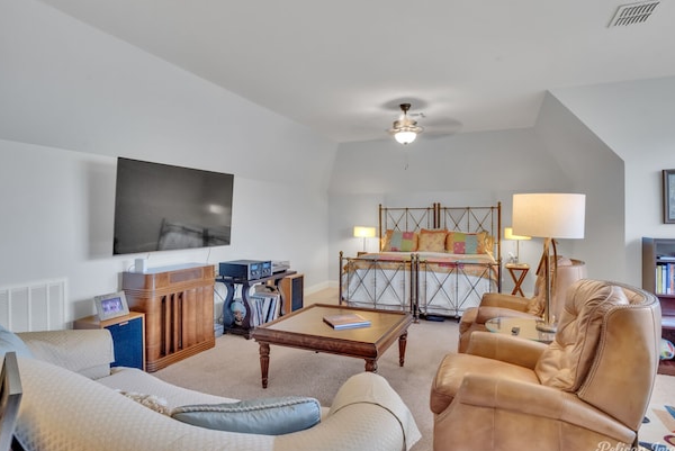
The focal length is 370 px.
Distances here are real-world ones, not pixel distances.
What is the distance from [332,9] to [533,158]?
15.4ft

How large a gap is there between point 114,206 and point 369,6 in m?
2.83

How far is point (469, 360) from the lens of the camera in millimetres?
2247

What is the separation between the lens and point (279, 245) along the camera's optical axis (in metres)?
6.02

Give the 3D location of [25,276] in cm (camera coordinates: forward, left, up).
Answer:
(293, 239, -39)

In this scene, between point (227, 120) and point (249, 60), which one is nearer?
point (249, 60)

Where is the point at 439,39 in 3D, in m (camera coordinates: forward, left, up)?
(2.78, -0.77, 1.40)

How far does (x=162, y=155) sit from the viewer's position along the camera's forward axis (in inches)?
155

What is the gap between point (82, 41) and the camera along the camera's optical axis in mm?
2660

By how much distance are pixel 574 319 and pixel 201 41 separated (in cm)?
314

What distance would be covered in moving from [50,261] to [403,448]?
3.22 meters

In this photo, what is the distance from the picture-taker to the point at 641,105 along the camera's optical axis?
11.6ft

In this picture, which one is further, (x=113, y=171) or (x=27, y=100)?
(x=113, y=171)

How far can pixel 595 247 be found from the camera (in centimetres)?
451

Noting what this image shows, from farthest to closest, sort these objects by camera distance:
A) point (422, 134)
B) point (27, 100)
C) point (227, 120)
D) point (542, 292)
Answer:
1. point (422, 134)
2. point (227, 120)
3. point (542, 292)
4. point (27, 100)

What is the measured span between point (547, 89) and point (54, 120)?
4.53m

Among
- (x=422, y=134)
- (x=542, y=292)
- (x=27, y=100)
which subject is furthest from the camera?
(x=422, y=134)

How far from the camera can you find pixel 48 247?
308 cm

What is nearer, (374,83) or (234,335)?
(374,83)

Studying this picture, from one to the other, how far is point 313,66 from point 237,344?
9.69 feet

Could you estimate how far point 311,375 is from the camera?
326 centimetres

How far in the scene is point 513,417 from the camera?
5.43ft

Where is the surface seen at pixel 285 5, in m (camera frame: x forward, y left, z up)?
(2.36, 0.33, 1.40)
